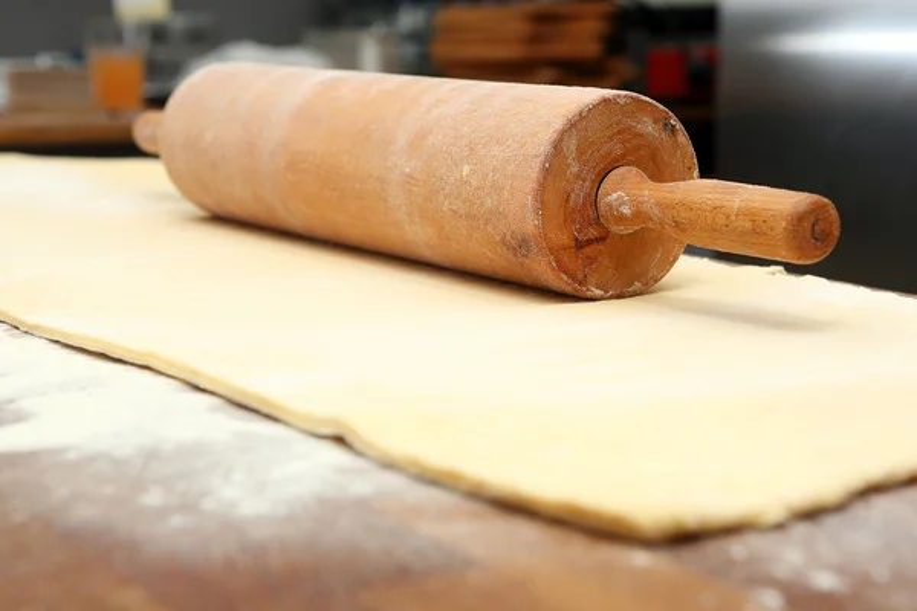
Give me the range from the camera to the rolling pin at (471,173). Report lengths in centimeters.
Looks like 85.3 cm.
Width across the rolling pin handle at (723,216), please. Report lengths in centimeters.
2.8 cm, roughly.
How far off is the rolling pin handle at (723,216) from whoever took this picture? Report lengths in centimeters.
That's 78.0 cm.
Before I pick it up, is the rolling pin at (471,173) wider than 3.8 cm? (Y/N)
Y
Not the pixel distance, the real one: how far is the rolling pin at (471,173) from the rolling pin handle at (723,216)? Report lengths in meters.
Approximately 0.127 m.
